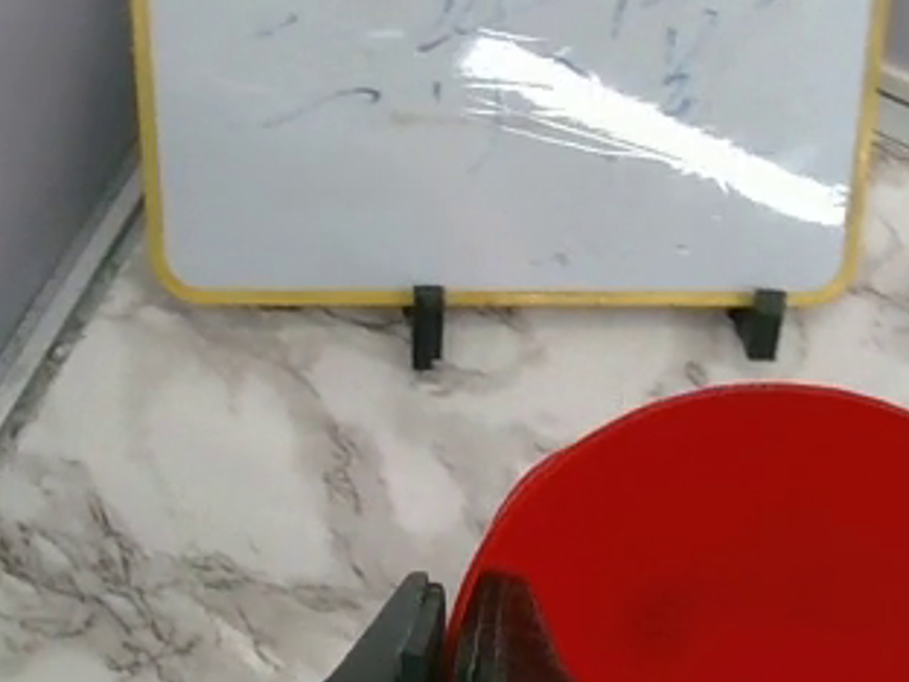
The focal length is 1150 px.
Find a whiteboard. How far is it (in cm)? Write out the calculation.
Location: (508, 18)
Opposite edges: (135, 55), (878, 55)
Size in the image = 878 - 135 = 743 px
Real size ≈ 29.7 cm
Depth = focal length * real size / size in the image = 1150 * 29.7 / 743 = 46.0 cm
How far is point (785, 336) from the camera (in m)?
0.521
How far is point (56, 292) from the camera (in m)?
0.512
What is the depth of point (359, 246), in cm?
46.8
